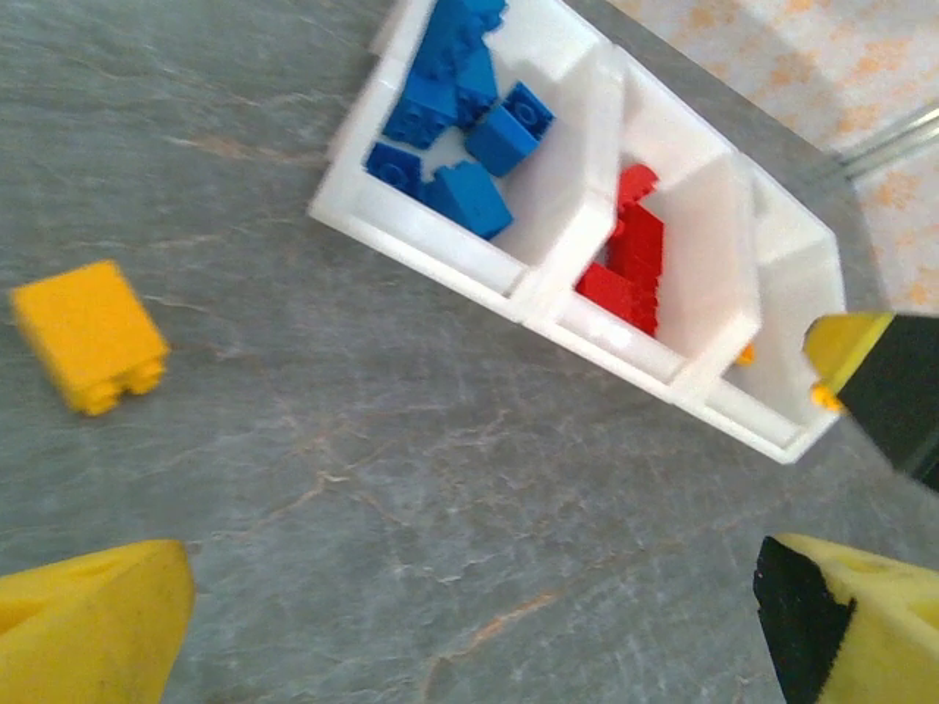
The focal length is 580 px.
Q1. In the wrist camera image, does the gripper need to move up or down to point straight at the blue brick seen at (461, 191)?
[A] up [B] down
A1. [A]

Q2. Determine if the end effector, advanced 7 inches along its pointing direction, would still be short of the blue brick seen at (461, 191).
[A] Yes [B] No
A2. [A]

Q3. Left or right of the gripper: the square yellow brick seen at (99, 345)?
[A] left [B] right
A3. [A]

